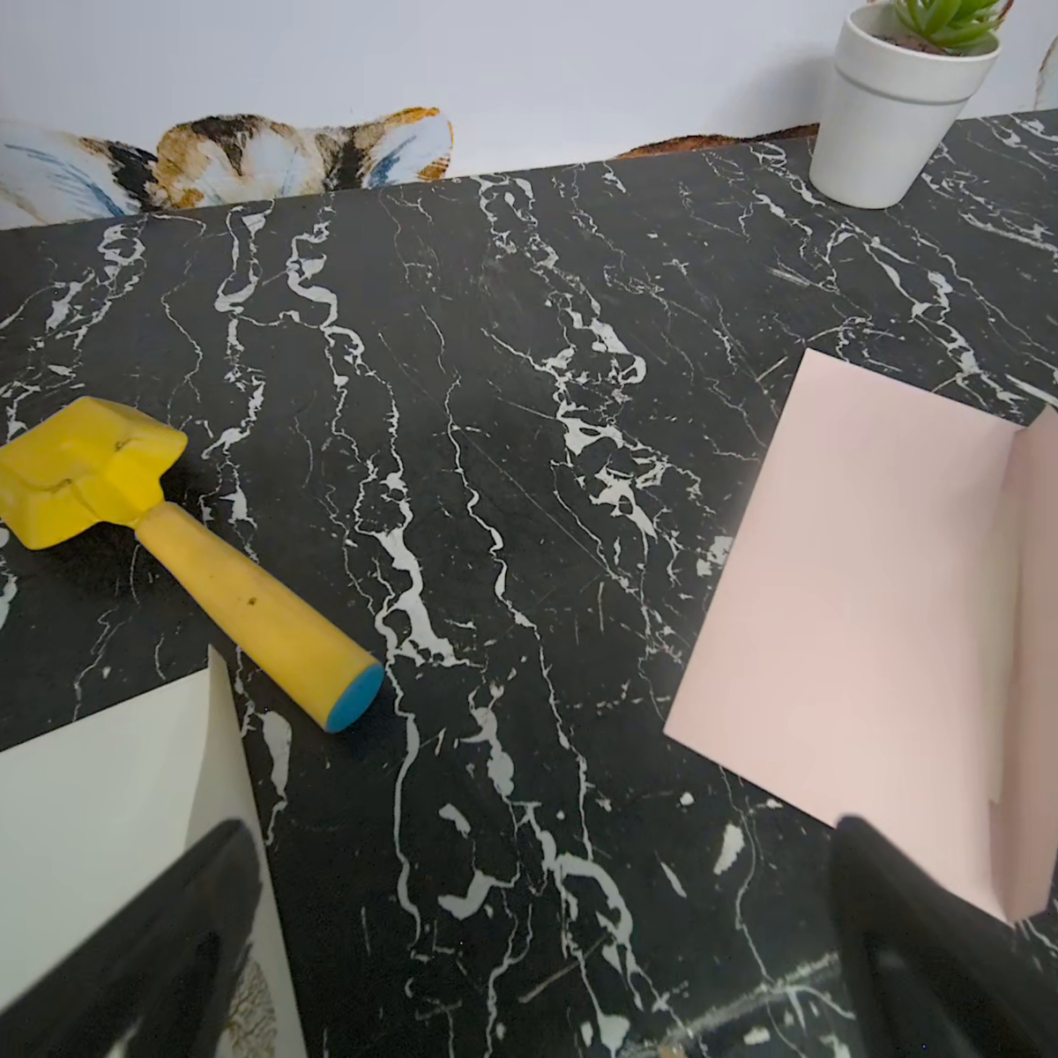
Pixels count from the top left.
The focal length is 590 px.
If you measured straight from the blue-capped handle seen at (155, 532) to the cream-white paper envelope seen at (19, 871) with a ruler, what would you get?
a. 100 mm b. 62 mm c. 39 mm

a

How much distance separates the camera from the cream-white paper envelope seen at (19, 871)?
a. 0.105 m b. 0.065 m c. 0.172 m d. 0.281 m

c

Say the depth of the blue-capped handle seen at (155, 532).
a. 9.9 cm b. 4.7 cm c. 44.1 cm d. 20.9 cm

d

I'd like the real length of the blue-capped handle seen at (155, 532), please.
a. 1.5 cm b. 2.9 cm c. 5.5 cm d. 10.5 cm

d

